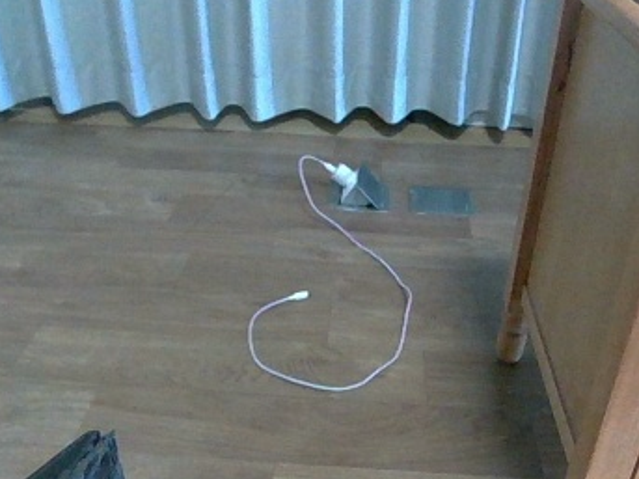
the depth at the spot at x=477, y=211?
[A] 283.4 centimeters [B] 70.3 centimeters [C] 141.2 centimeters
C
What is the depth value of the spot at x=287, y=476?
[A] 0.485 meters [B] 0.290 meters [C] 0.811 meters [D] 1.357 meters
C
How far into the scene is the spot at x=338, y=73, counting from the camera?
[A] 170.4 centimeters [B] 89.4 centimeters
A
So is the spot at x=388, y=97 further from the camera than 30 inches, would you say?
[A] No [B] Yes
B
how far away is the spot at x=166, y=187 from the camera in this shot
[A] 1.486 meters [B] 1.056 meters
A
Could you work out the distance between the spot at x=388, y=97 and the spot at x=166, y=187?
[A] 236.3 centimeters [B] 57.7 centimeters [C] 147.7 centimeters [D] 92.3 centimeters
B
